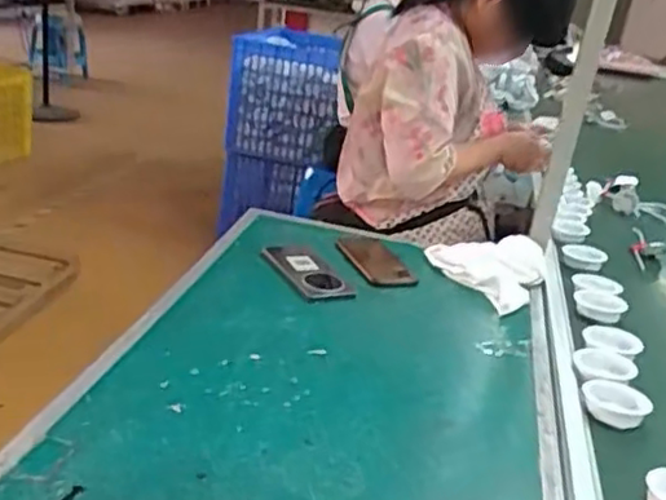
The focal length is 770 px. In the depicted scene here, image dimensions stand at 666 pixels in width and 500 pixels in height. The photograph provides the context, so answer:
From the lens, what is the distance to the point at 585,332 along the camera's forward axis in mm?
1007

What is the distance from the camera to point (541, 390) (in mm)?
899

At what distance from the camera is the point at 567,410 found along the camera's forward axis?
2.827 ft

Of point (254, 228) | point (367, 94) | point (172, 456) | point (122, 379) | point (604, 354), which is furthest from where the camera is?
point (367, 94)

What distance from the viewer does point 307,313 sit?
99.8 centimetres

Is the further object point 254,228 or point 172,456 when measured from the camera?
point 254,228

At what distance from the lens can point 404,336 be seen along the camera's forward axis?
3.216 ft

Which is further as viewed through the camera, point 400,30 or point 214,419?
point 400,30

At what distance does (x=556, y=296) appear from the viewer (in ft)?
3.85

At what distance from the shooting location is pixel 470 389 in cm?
88.7

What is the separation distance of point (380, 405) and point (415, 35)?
0.78 m

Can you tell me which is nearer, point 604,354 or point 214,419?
point 214,419

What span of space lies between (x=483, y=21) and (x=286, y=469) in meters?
1.02

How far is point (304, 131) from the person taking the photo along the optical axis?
2.93 metres

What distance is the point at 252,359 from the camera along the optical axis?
0.88 m

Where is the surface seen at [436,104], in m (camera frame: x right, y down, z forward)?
(0.180, -0.255, 1.355)

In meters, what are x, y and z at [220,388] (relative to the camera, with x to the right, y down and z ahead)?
(-0.121, 0.148, 0.815)

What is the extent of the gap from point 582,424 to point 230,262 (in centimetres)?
54.3

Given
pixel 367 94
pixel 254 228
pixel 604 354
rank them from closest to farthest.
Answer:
pixel 604 354
pixel 254 228
pixel 367 94

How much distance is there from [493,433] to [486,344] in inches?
8.10

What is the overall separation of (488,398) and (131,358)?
406 millimetres

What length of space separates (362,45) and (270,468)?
1.89 metres

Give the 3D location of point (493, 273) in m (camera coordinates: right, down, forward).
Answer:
(0.239, 0.035, 1.154)
